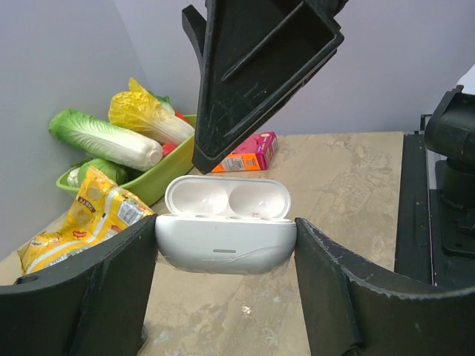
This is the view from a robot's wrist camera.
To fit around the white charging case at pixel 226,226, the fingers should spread 6.4 centimeters.
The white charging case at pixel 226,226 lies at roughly 12.7 centimeters from the camera.
